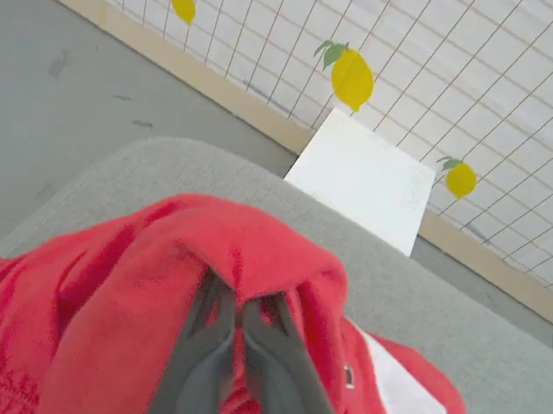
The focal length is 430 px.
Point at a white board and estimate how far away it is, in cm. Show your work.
Location: (364, 178)
Edge pixels: (309, 143), (423, 213)
Span in the image = √((423 − 309)² + (213 − 143)²) = 134 px
Physical span ≈ 21.5 cm
Distance = focal length × physical span ÷ span in the image = 430 × 21.5 ÷ 134 = 69.0 cm
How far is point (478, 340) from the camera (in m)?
0.299
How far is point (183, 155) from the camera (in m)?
0.340
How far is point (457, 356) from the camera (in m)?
0.283
